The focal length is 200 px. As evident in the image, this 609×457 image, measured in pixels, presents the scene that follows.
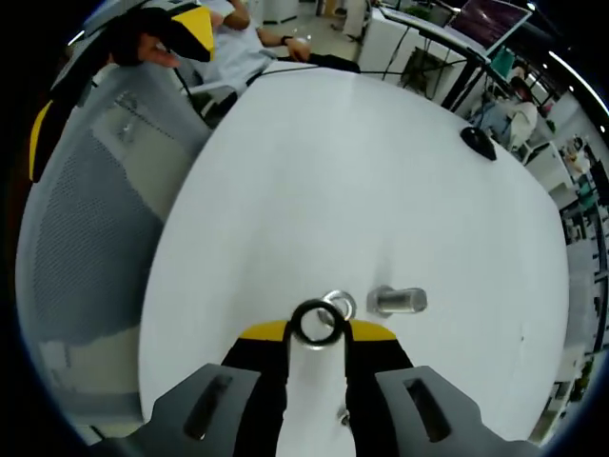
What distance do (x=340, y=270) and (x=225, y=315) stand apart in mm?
118

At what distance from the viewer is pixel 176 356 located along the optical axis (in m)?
0.14

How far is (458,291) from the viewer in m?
0.19

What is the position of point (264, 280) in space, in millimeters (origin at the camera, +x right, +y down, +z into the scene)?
(-45, 44, 179)

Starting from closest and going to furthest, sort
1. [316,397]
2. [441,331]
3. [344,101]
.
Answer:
[316,397]
[441,331]
[344,101]

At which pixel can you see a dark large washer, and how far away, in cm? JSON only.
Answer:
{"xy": [316, 323], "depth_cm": 17.1}

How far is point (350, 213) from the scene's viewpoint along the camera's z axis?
209 millimetres

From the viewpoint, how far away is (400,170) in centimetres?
23.6

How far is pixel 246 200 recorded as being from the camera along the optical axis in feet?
0.66

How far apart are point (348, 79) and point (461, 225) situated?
12.97 inches

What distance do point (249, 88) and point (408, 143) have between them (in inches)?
11.04

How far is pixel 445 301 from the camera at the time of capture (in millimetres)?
187

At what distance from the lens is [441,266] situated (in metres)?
0.20

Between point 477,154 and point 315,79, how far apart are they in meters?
0.35

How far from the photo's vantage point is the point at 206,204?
0.646ft

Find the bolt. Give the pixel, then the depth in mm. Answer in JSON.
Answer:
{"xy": [399, 301], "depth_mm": 133}

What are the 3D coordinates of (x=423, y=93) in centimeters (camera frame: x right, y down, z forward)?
(122.6, -153.2, 157.4)

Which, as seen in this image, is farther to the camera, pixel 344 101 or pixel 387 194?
pixel 344 101

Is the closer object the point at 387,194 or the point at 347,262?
the point at 347,262
